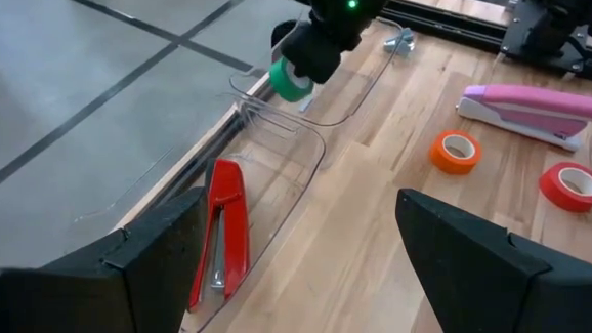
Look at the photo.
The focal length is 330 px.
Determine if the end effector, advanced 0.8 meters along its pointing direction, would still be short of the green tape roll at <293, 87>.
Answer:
No.
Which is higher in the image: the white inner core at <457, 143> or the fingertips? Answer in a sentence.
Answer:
The white inner core at <457, 143> is higher in the image.
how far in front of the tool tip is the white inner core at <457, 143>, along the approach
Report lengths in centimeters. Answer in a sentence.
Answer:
The forward distance from the fingertips along the gripper's pointing direction to the white inner core at <457, 143> is 35.2 centimeters.
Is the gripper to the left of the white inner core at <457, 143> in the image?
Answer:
Yes.
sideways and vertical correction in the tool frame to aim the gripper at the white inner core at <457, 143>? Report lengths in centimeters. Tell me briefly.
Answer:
Go 25.2 centimeters right and 9.6 centimeters down.
